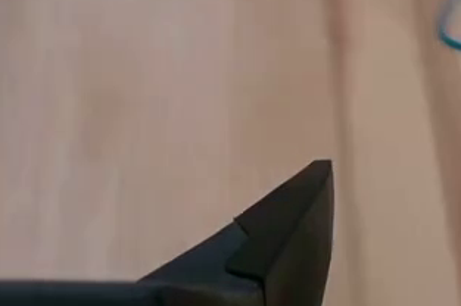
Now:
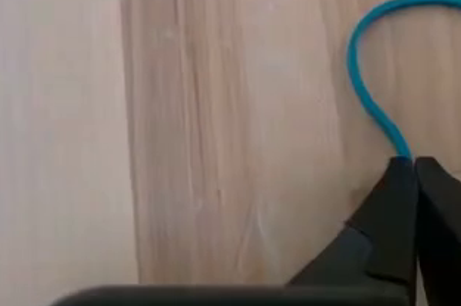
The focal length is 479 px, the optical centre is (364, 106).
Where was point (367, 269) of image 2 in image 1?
on the gripper
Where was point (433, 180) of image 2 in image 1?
on the gripper
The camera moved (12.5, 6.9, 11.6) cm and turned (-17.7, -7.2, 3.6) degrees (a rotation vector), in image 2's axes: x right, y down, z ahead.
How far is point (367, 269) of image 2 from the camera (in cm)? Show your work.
In image 1: it moves with the camera, so can't triangulate
Depth ≈ 5.9 cm
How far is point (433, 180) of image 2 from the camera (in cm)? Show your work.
In image 1: it moves with the camera, so can't triangulate
Depth ≈ 9.3 cm
